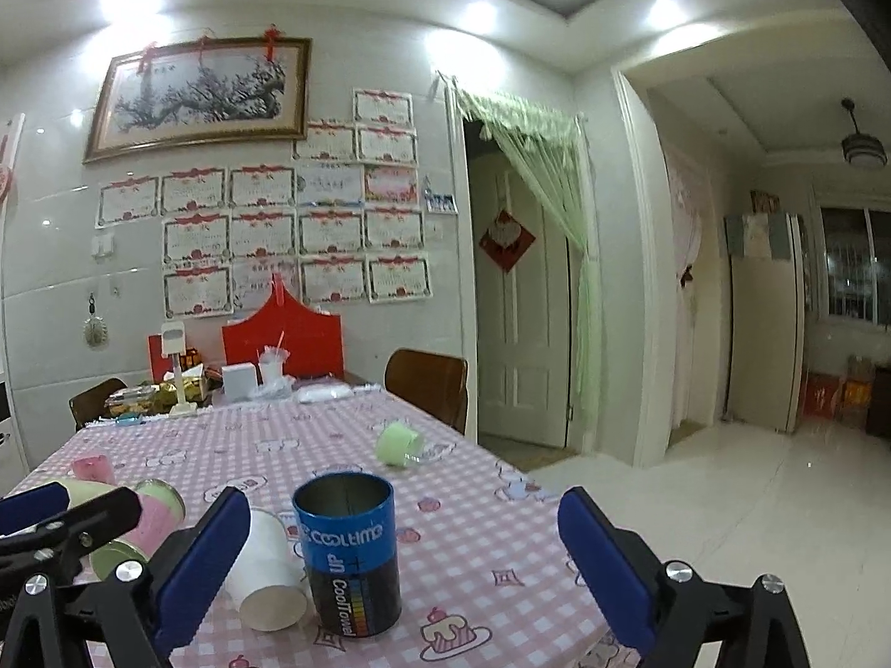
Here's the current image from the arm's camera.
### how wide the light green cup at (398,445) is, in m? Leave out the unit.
0.058

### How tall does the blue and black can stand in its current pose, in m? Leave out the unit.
0.110

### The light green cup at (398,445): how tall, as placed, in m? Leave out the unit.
0.056

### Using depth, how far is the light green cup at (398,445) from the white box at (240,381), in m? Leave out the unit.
0.685

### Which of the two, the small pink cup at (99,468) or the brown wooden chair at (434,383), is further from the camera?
brown wooden chair

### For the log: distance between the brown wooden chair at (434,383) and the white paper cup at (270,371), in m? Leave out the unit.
0.462

